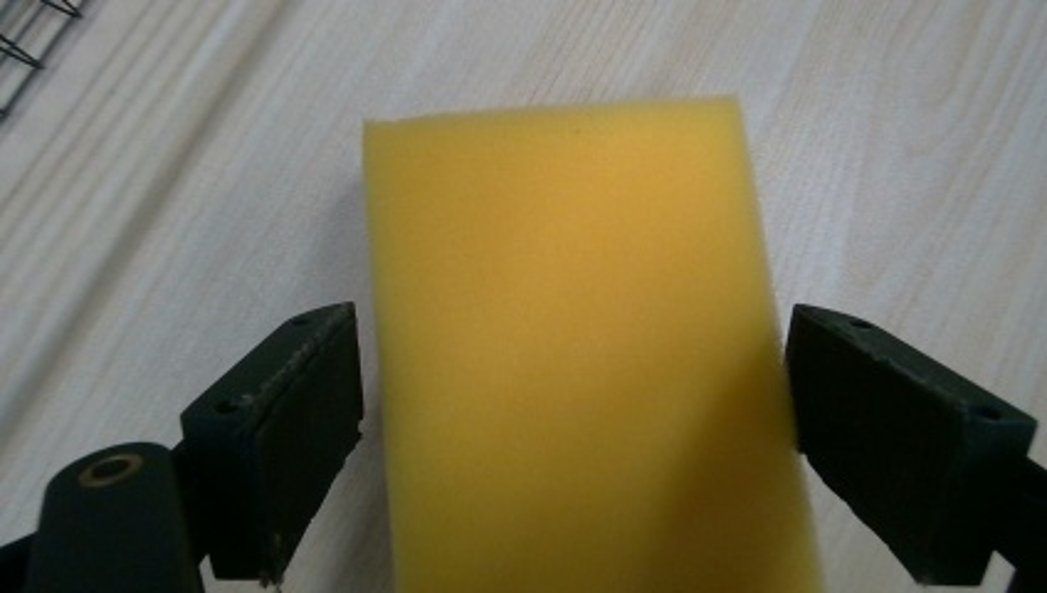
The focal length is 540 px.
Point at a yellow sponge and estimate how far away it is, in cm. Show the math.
Location: (581, 359)
Endpoints: (384, 371), (776, 343)
Size in the image = sqrt((776 - 384)^2 + (371 - 343)^2) = 393 px
Real size ≈ 6.3 cm
Depth = focal length * real size / size in the image = 540 * 6.3 / 393 = 8.7 cm
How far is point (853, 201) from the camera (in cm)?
13.2
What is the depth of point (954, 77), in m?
0.138
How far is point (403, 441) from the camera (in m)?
0.087
